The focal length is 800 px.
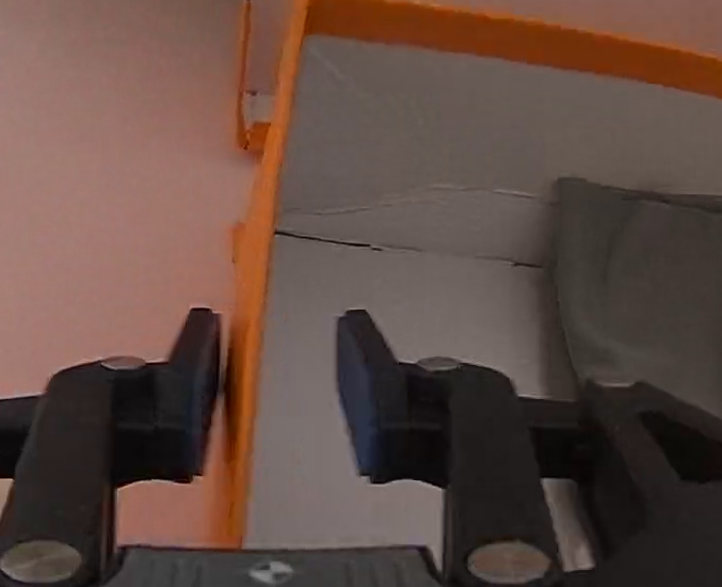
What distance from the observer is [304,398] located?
224mm

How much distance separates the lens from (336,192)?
23.3 cm

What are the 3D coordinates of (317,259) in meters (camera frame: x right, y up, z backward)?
(-0.014, 0.010, -0.248)

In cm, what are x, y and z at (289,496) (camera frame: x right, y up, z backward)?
(-1.8, -5.5, -20.9)

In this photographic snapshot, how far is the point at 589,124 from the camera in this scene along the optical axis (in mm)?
206

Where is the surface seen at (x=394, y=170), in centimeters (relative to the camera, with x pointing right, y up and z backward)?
(0.9, 3.5, -22.4)

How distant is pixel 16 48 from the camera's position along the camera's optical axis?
27.3cm

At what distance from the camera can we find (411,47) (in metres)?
0.185

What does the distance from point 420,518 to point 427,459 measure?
0.117m

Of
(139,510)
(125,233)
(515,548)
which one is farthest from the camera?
(125,233)

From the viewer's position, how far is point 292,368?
8.97 inches

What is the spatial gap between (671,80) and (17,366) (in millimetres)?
197

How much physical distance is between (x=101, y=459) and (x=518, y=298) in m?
0.192

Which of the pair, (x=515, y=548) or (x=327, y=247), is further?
(x=327, y=247)

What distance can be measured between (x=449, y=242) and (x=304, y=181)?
0.053m

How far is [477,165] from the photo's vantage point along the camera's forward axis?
0.222 m

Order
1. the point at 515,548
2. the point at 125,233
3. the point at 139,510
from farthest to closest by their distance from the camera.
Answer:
the point at 125,233 → the point at 139,510 → the point at 515,548

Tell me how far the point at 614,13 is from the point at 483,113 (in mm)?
118

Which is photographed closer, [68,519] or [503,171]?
[68,519]

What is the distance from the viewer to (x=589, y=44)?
18.0 cm

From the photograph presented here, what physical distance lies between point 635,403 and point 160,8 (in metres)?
0.267

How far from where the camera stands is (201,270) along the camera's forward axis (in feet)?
0.809
